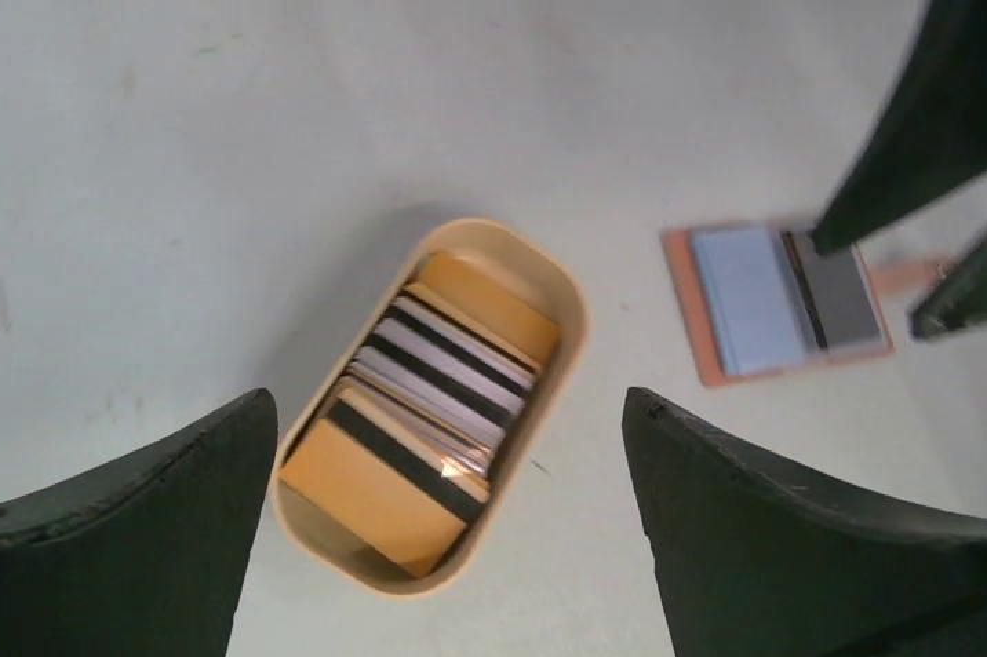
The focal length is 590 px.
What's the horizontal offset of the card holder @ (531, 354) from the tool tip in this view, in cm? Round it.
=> 4 cm to the right, more or less.
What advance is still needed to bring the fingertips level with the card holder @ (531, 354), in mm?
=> About 119 mm, forward only.
